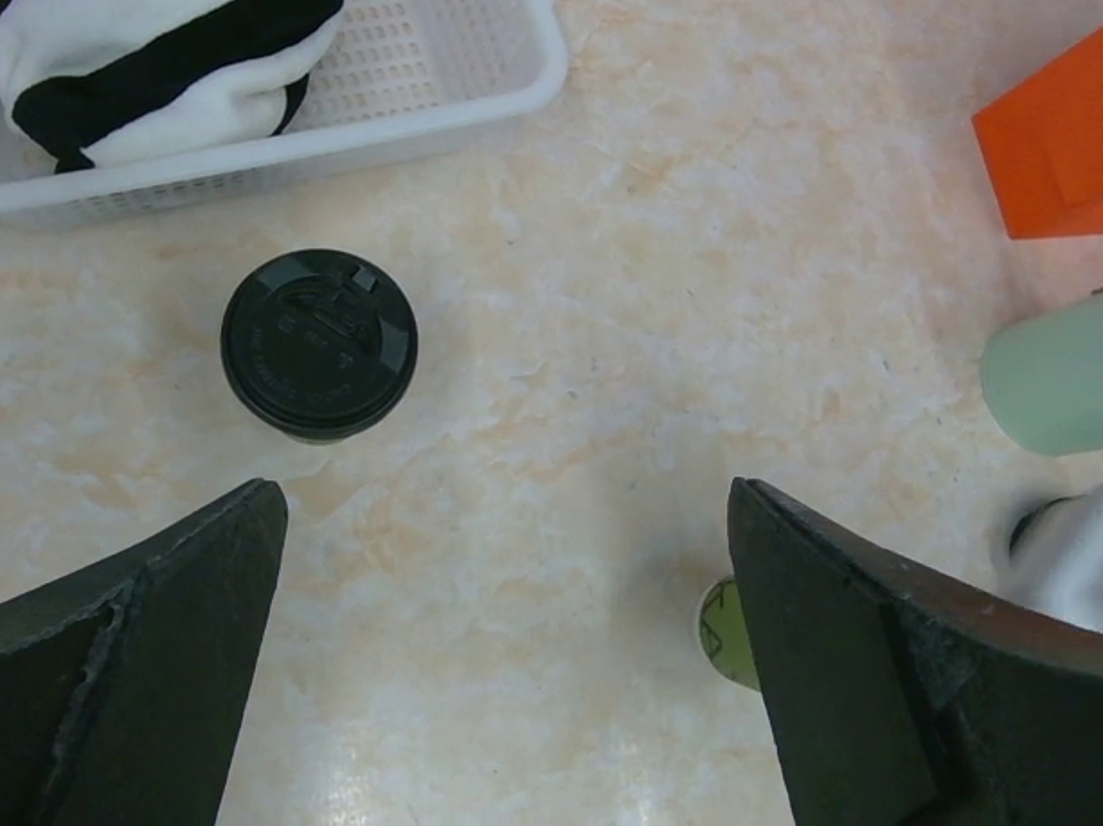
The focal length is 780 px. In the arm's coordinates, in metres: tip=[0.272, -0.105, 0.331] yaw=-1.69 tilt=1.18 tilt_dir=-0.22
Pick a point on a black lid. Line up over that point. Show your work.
Black lid: at (319, 332)
Going straight down, the gripper lands at: (376, 585)
Gap right in the image ~ -0.040 m
Gap up in the image ~ 0.106 m
Image right, in the arm's axes = (cos(yaw), sin(yaw)) = (cos(-1.69), sin(-1.69)) = (-0.119, -0.993)
Image up, in the arm's axes = (-sin(yaw), cos(yaw)) = (0.993, -0.119)
Move = gap right * image right + gap up * image up = -0.040 * (-0.119, -0.993) + 0.106 * (0.993, -0.119) = (0.110, 0.027) m
Target = tip + move = (0.272, -0.105) + (0.110, 0.027) = (0.382, -0.078) m
Length of the move = sqrt(0.110**2 + 0.027**2) = 0.113 m
Lined up to begin with (within 0.02 m)? 0.113 >= 0.02, so no
